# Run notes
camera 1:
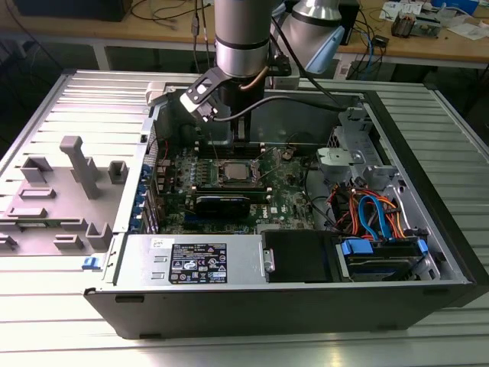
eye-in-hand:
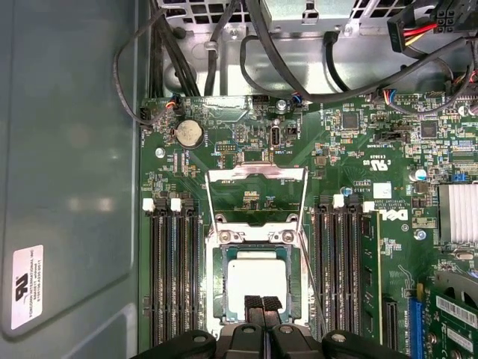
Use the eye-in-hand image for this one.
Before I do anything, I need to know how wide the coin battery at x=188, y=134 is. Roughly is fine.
about 2 cm
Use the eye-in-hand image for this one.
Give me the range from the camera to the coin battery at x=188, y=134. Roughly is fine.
about 22 cm
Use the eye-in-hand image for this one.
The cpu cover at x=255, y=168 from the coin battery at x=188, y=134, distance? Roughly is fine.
about 6 cm
